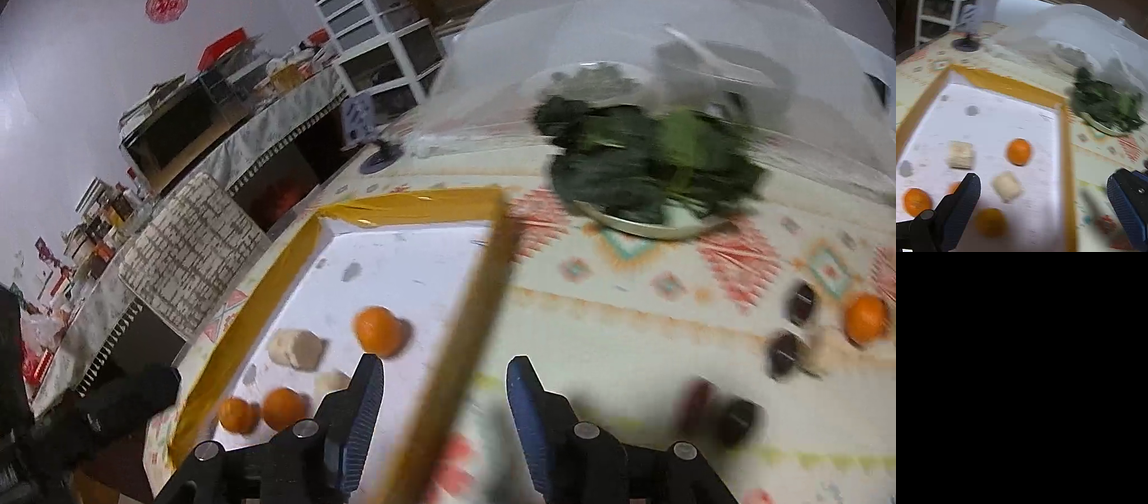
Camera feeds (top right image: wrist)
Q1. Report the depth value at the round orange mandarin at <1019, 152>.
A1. Approx. 9.5 in

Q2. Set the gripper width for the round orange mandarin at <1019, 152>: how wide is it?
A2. Approx. 1.4 in

